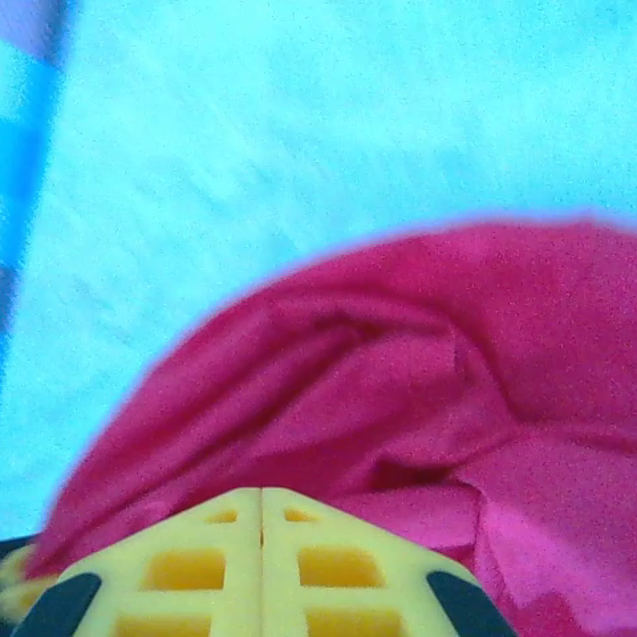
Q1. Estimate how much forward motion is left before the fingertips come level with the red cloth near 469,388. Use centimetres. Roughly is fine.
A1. About 14 centimetres.

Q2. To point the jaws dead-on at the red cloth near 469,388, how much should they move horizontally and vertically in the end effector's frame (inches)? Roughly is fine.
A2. 4 inches right, 3 inches down.

